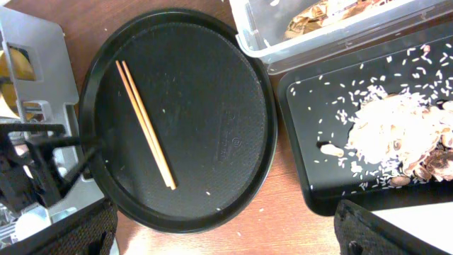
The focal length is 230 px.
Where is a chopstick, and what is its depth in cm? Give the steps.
Position in the image: (136, 100)
Edge pixels: (127, 79), (172, 189)
Apparent size = √((172 - 127)² + (189 - 79)²) = 119 px
Real size ≈ 20.9 cm
Depth = focal length × real size / apparent size = 230 × 20.9 / 119 = 40.4 cm
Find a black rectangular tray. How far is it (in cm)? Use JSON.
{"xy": [328, 180], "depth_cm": 31.7}
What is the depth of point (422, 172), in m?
0.28
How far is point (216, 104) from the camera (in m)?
0.36
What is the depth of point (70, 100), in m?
0.43
